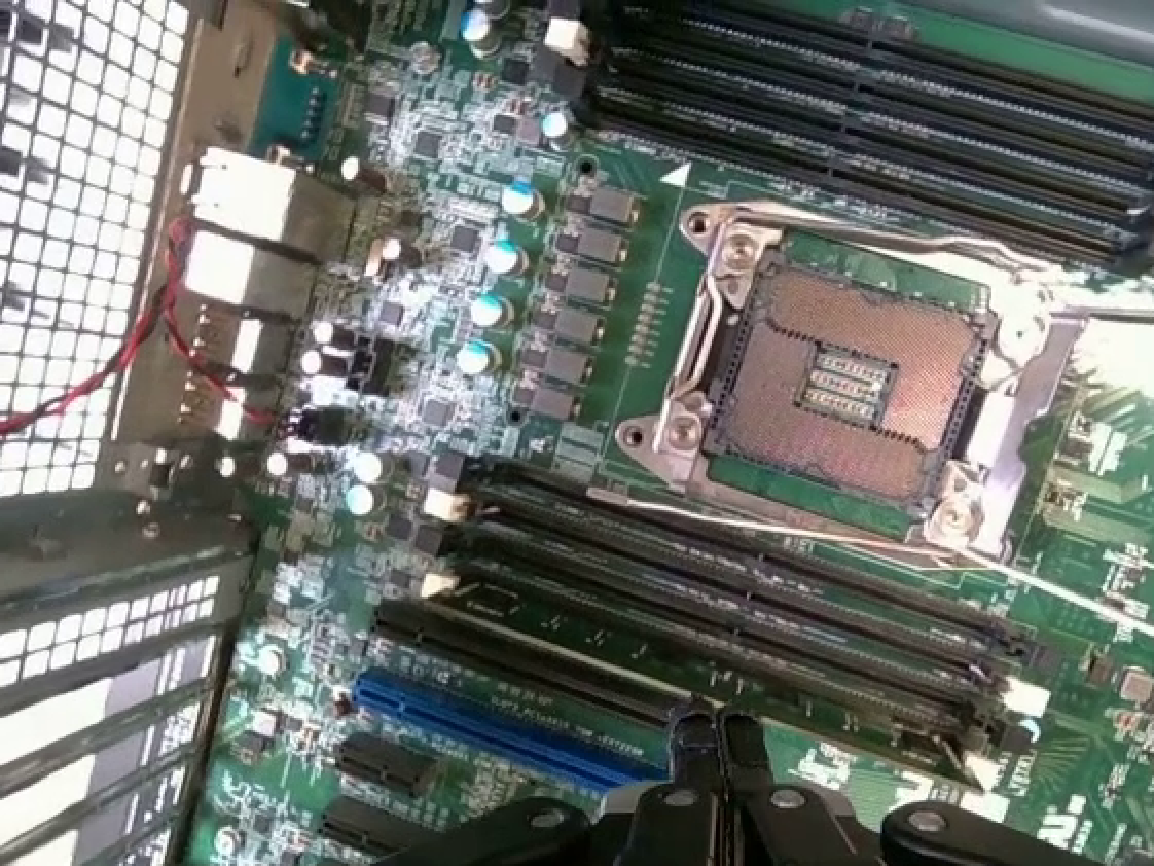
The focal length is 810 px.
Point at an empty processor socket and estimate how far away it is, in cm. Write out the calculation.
Location: (852, 379)
Opposite edges: (730, 352), (964, 416)
Apparent size = √((964 − 730)² + (416 − 352)²) = 243 px
Physical size ≈ 5.9 cm
Distance from the camera = focal length × physical size ÷ apparent size = 810 × 5.9 ÷ 243 = 19.7 cm
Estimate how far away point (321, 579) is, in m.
0.227
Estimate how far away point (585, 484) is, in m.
0.208
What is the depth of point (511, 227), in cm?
20.9
